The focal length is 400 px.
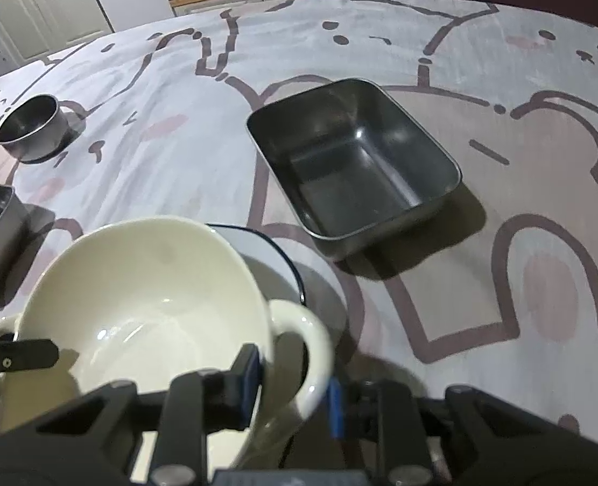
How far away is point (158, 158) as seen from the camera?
0.34m

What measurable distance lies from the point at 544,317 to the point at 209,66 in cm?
40.8

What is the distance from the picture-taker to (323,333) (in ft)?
0.45

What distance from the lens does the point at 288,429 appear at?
123mm

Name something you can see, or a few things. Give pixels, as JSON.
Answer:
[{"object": "blue-rimmed plate", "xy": [275, 254]}]

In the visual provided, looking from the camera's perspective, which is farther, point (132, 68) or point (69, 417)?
point (132, 68)

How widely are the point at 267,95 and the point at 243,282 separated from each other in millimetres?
253

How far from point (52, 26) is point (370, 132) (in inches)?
104.09

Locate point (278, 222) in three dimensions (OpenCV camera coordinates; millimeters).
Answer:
(-14, -15, 281)

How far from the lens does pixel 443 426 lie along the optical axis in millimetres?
76

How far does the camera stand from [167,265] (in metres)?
0.20

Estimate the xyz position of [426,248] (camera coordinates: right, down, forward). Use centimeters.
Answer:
(8.3, 0.3, 25.1)

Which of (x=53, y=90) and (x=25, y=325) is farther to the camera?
(x=53, y=90)

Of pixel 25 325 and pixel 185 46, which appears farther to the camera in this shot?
pixel 185 46

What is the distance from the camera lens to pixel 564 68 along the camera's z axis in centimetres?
34.2

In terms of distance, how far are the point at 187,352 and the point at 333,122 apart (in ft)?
0.68

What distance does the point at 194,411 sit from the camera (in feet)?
0.24

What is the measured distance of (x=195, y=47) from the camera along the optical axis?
17.55 inches
